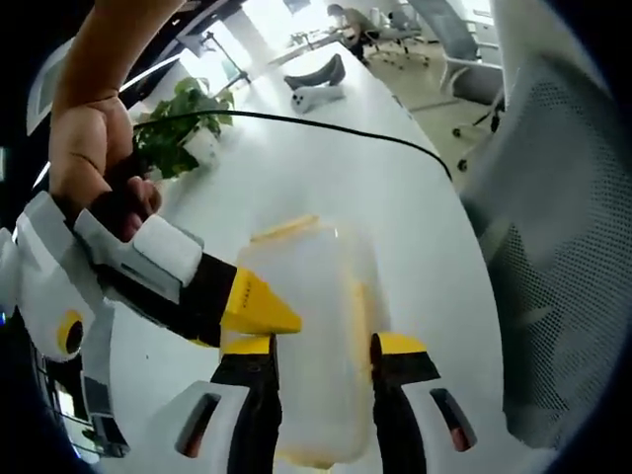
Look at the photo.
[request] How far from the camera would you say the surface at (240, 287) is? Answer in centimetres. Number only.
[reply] 8.5
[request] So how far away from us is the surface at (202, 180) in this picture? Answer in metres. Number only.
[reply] 0.513
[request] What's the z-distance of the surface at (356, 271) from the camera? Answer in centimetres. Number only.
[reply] 20.0
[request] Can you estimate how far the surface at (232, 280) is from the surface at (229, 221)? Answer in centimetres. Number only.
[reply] 28.2
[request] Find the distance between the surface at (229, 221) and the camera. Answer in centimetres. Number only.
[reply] 33.6
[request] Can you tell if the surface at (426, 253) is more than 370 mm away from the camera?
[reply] No.
